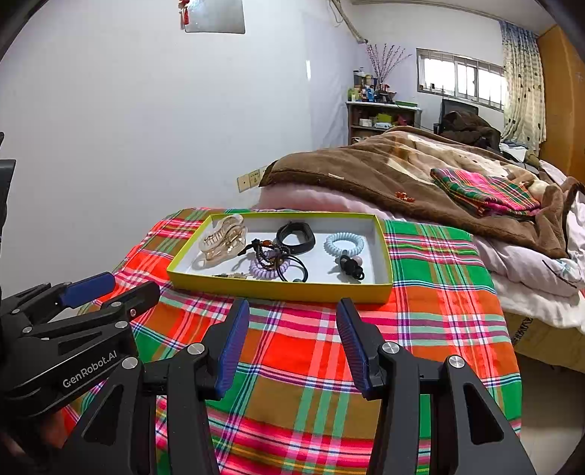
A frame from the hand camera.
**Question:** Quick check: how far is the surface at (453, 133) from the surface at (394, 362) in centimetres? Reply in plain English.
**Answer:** Going straight from the surface at (453, 133) to the surface at (394, 362) covers 232.1 cm.

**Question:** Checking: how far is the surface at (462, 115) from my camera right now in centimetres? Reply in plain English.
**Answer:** The camera sees the surface at (462, 115) at a depth of 151.1 cm.

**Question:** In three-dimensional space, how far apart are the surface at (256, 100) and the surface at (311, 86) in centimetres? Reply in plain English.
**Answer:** Taking depth into account, the surface at (256, 100) and the surface at (311, 86) are 62.2 cm apart.

